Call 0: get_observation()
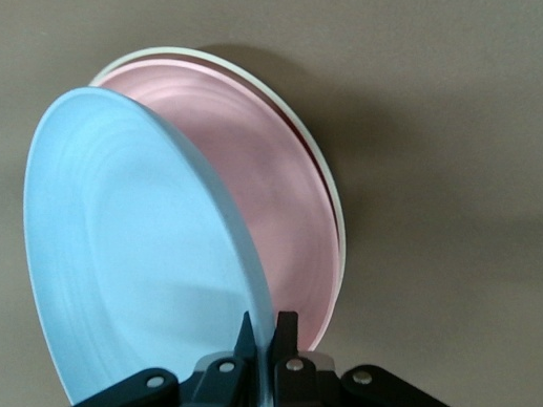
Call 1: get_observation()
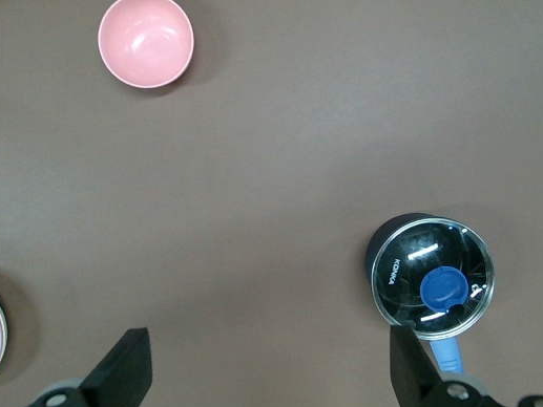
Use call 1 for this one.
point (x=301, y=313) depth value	26 inches.
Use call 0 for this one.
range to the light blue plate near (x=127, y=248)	9 inches.
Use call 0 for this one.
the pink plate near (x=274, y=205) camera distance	8 inches.
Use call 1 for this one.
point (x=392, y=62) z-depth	24 inches.
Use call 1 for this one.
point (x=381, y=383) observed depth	26 inches.
